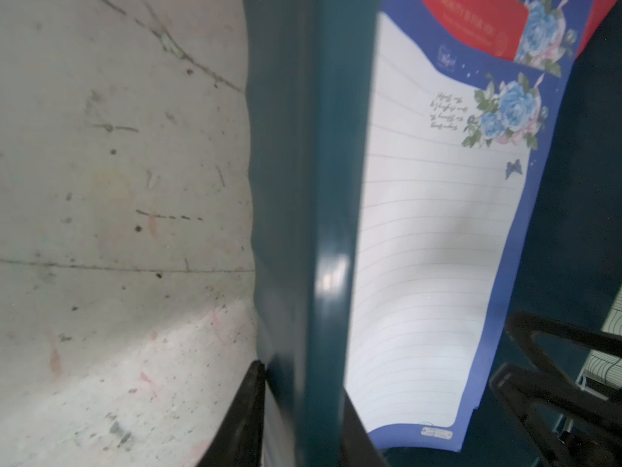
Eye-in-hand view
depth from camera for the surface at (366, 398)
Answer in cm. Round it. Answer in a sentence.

The surface at (366, 398) has a depth from the camera of 17 cm.

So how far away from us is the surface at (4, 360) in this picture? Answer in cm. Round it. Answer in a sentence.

From the lens, the surface at (4, 360) is about 7 cm away.

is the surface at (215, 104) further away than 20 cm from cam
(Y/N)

N.

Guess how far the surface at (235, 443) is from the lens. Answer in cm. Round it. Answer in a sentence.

The depth of the surface at (235, 443) is 6 cm.

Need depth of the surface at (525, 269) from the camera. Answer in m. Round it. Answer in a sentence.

The range from the camera to the surface at (525, 269) is 0.20 m.

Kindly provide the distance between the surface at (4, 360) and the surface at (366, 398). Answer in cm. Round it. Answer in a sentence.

The distance separating the surface at (4, 360) and the surface at (366, 398) is roughly 17 cm.

